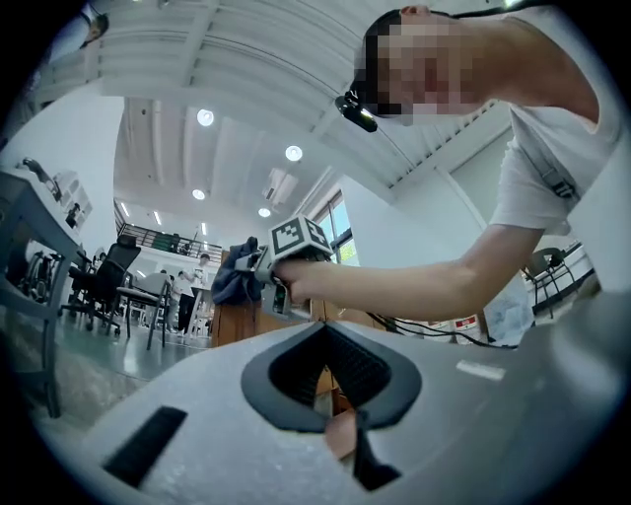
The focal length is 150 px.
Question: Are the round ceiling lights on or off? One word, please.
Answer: On

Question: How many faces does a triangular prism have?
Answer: Five

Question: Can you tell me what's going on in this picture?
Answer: In a bright, high-ceilinged room, a person in a white T-shirt with a device strapped to their head reaches out holding a gadget with a black-and-white marker cube, next to some dark blue fabric.

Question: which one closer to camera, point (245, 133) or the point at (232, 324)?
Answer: point at (232, 324)

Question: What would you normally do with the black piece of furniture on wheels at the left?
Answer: Sit on it

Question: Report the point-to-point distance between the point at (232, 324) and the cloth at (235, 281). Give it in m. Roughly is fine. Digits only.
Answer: 0.1

